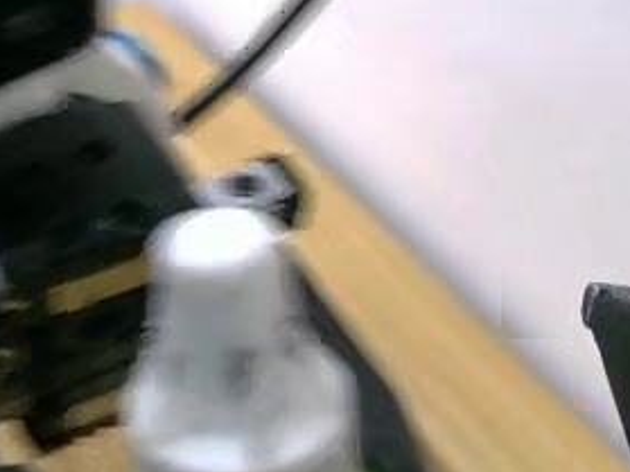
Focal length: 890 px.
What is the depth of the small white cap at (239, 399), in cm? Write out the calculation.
Real size ≈ 2.8 cm
Edge pixels: (124, 425), (349, 375)
Size in the image = √((349 - 124)² + (425 - 375)²) = 230 px
Depth = focal length × real size / size in the image = 890 × 2.8 / 230 = 10.8 cm
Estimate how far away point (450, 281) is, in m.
0.431
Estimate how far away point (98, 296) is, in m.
0.143
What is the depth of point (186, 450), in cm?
10.3
